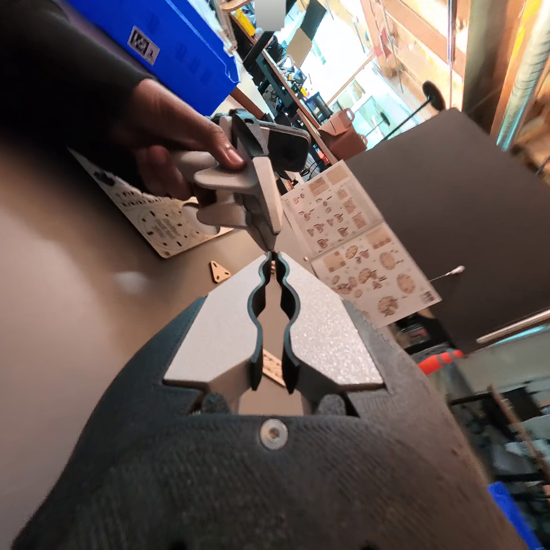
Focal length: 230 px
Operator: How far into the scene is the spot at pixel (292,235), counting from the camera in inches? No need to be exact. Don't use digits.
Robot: twenty inches
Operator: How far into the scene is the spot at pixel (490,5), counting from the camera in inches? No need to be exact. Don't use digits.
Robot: ninety-two inches
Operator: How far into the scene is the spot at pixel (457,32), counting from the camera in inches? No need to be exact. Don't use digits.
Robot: one hundred fifty inches
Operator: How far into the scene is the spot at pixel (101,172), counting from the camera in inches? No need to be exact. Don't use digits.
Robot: nine inches
